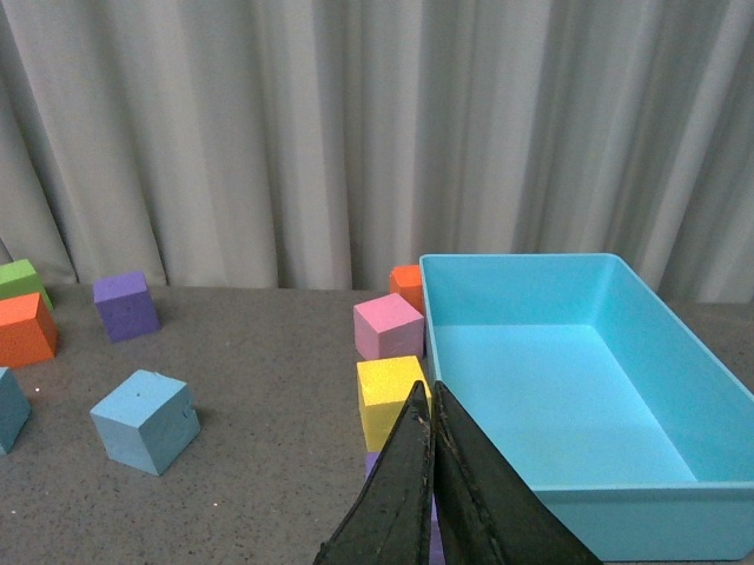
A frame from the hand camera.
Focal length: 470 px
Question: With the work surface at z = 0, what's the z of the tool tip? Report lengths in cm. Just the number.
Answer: 28.7

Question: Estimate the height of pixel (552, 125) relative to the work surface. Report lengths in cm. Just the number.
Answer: 22.9

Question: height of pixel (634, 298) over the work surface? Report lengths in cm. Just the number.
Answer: 8.3

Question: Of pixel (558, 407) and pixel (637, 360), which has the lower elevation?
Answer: pixel (558, 407)

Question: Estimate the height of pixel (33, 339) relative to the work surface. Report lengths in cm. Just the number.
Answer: 3.2

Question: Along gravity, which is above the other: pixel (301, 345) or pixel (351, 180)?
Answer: pixel (351, 180)

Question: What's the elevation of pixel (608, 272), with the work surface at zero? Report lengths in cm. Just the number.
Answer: 8.0

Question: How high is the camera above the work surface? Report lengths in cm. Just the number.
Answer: 35.7

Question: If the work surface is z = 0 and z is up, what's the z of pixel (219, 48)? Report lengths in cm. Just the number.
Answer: 32.6

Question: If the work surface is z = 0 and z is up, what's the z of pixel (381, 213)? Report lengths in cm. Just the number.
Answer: 10.7

